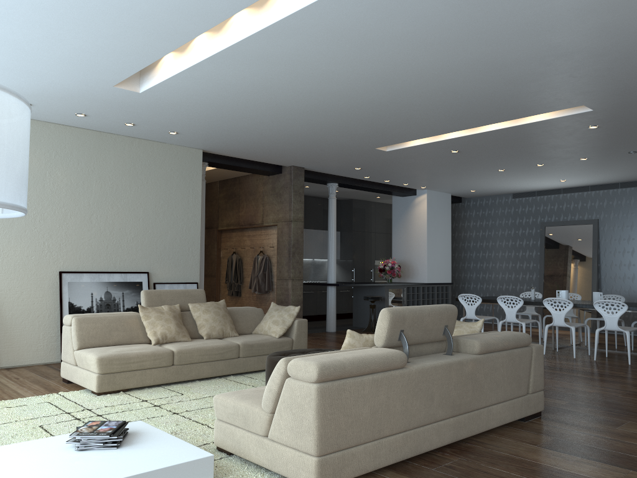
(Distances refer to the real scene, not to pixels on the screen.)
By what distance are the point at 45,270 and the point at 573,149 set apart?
7.43 m

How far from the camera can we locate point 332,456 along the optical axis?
2.91 m

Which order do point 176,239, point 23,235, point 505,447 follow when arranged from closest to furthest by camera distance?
point 505,447, point 23,235, point 176,239

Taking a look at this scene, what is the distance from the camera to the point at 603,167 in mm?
9410

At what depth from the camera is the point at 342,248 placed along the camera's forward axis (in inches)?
553

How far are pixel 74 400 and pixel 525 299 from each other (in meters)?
7.17

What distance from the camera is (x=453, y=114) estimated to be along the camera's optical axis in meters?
6.38

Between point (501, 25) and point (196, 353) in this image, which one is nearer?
point (501, 25)

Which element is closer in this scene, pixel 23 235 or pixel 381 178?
pixel 23 235

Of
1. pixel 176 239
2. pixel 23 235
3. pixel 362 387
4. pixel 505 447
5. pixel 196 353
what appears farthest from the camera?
pixel 176 239

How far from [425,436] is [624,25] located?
10.7 feet

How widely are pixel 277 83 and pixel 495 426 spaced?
360 cm

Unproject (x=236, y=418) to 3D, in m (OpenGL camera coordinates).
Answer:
(-0.51, -1.10, -3.38)

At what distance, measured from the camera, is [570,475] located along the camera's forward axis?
323cm

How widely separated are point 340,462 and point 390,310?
1009 mm

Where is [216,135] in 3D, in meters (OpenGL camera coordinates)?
(-1.39, 1.40, -7.51)

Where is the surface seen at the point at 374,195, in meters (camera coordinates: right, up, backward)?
(1.34, 1.04, -13.28)

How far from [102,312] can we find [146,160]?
7.13 ft

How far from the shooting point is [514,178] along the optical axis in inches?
421

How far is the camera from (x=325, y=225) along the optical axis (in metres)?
13.8

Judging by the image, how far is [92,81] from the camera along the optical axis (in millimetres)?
5371

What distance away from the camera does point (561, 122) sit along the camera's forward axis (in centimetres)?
668
